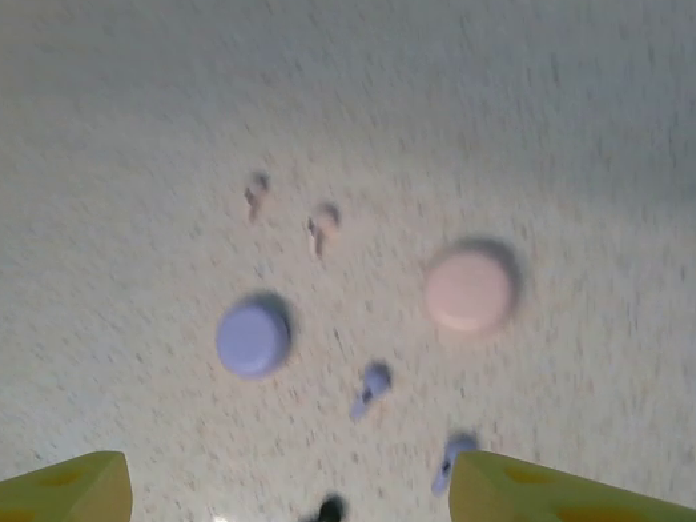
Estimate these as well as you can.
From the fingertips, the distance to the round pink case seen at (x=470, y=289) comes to 8.4 inches.
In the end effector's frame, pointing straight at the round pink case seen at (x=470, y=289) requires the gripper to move down.
